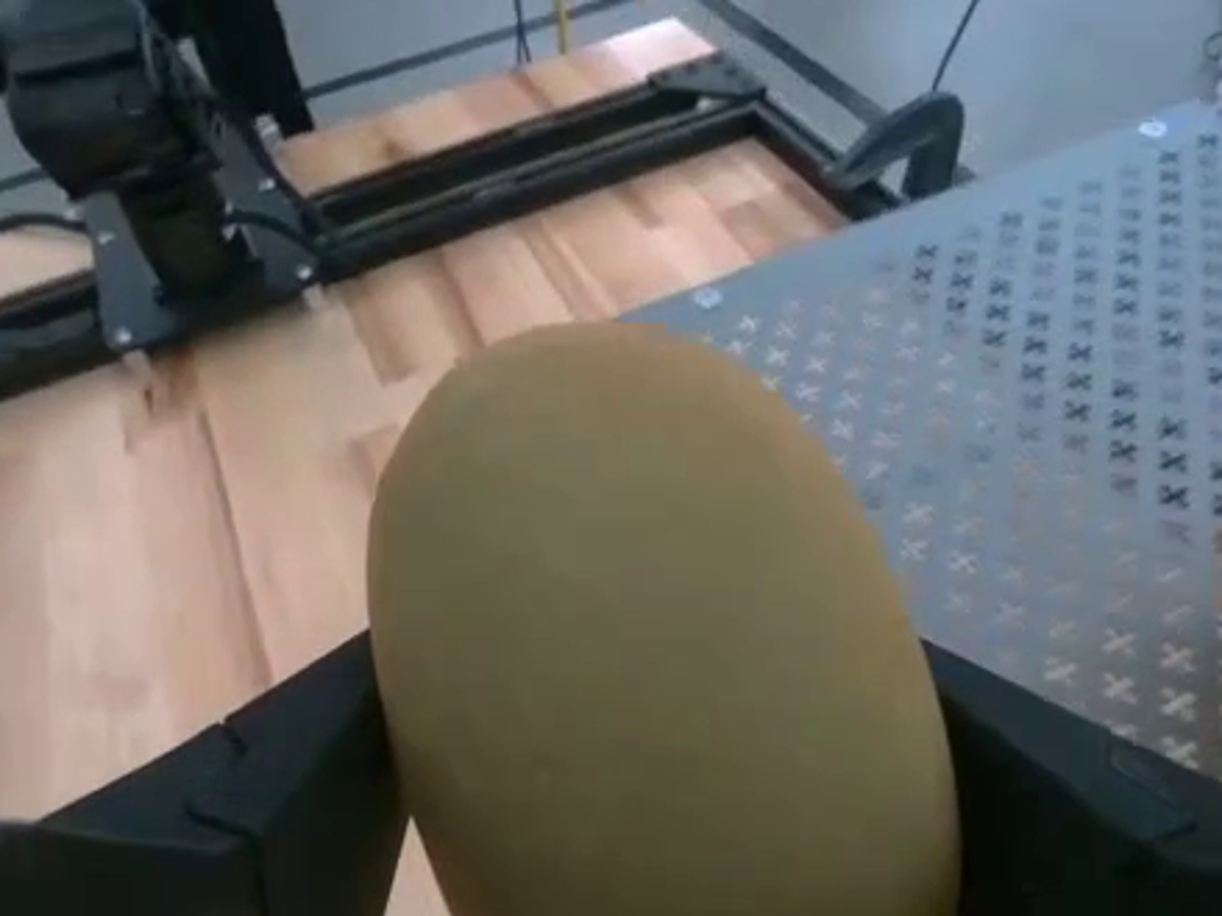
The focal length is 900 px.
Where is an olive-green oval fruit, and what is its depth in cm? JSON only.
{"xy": [661, 689], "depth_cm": 6.7}
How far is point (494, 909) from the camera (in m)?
0.070
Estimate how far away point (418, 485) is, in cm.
8.2
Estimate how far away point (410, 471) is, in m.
0.083
